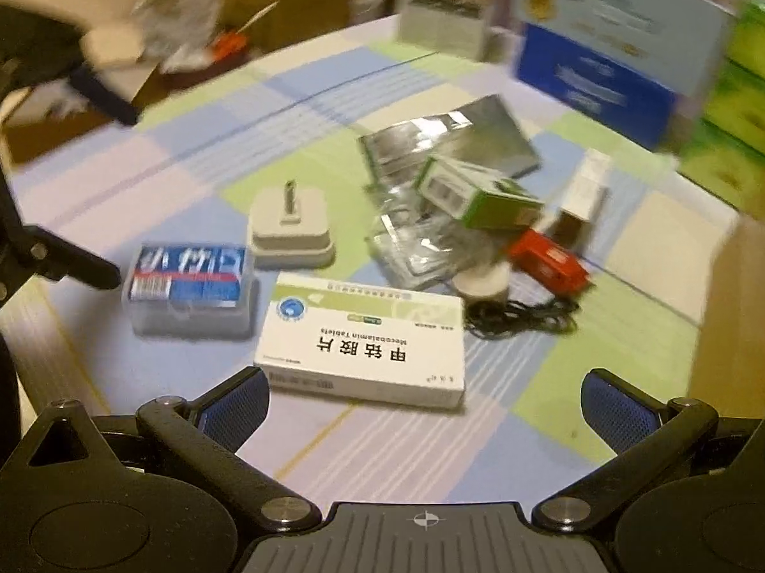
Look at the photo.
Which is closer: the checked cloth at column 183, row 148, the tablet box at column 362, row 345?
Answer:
The tablet box
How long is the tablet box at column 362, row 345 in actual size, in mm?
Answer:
121 millimeters
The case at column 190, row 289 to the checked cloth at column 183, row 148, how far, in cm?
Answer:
22.0 centimeters
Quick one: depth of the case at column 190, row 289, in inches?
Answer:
10.7 inches
